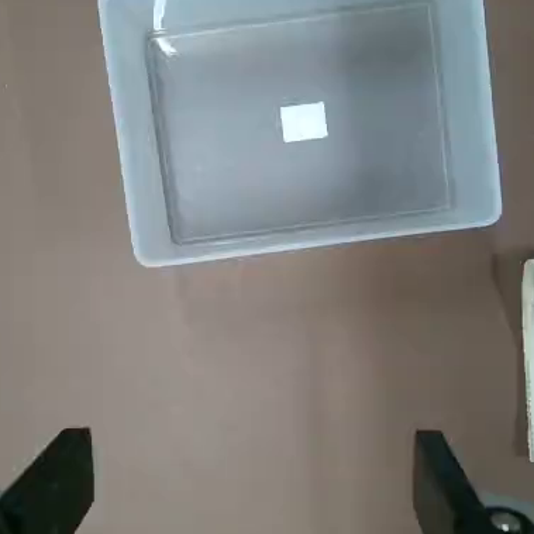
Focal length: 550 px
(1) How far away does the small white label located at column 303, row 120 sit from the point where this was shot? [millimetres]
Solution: about 568 millimetres
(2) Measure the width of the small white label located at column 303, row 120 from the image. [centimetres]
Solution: about 4.4 centimetres
